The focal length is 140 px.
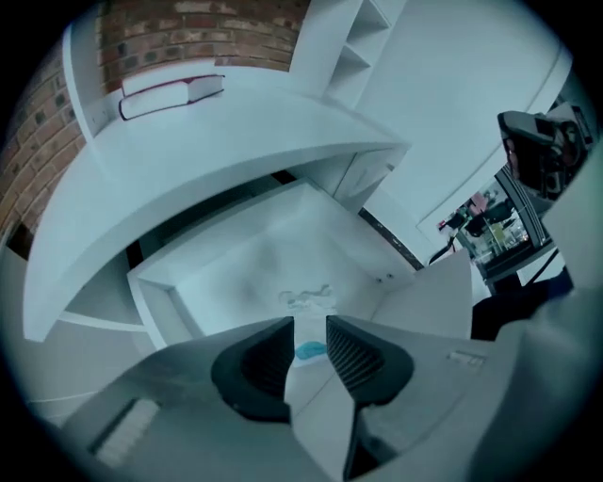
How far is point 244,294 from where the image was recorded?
20.4 centimetres

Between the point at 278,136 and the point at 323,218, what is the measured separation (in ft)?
0.60

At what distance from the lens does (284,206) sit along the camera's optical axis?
251 millimetres

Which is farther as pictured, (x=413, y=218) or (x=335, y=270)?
(x=413, y=218)

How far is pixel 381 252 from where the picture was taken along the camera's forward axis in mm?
235

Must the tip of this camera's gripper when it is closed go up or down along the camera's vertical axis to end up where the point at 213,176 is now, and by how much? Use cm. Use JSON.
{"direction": "up", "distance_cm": 9.4}

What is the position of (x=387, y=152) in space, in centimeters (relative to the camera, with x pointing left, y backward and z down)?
(-19.8, -27.6, -22.5)

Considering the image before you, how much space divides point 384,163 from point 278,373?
18.89 inches

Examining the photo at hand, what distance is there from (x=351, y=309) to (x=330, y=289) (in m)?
0.05

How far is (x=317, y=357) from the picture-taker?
180 mm

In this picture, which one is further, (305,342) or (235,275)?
(235,275)

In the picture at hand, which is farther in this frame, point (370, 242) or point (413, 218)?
point (413, 218)

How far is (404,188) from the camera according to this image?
785mm

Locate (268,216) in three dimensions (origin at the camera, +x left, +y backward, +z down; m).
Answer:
(0.064, -0.238, -0.051)

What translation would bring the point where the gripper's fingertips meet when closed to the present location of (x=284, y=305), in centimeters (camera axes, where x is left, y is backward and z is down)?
(4.1, -10.3, 4.2)

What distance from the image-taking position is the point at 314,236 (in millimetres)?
278

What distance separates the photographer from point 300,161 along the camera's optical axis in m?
0.11

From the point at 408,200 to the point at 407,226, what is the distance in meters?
0.20

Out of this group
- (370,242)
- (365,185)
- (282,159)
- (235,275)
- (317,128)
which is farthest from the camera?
(365,185)

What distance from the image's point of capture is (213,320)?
173 mm

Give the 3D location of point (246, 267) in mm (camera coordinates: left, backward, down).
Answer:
(96, -221, 37)

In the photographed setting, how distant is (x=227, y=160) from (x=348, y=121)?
0.30 meters

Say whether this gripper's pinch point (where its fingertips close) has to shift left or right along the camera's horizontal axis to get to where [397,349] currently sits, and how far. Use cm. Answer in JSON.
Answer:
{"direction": "right", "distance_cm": 3.3}

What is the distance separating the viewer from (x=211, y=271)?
0.20 metres

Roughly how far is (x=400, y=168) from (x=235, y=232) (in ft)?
3.26

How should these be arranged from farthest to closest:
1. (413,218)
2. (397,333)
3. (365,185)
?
1. (413,218)
2. (365,185)
3. (397,333)

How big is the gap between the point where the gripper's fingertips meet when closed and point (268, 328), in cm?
4.4
